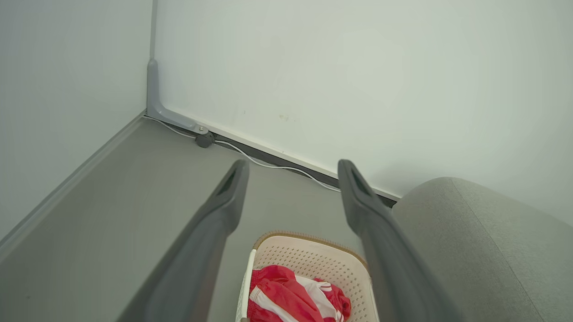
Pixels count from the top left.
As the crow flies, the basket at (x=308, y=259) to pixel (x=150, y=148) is 50.9 cm.
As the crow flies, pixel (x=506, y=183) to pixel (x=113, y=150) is 124.3 cm.
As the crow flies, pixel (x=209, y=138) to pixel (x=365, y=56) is 49.4 cm.
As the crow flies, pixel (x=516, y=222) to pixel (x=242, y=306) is 60.3 cm.
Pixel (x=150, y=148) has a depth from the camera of 61.1 cm.
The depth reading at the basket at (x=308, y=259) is 49.5 cm.
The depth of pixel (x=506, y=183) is 76.5 cm.
